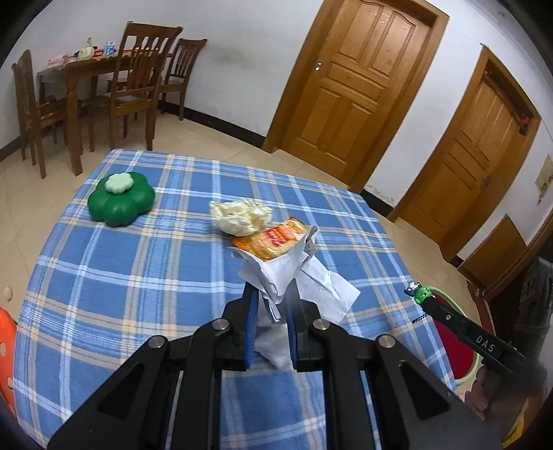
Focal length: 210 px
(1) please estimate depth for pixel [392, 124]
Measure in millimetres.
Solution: About 1367mm.
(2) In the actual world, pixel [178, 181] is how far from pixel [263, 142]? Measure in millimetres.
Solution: About 1713mm.
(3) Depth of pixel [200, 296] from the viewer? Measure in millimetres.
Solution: About 191mm.
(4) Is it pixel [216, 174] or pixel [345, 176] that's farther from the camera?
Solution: Pixel [345, 176].
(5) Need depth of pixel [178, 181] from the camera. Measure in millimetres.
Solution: About 301mm.
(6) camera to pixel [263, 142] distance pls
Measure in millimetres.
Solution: About 1849mm.
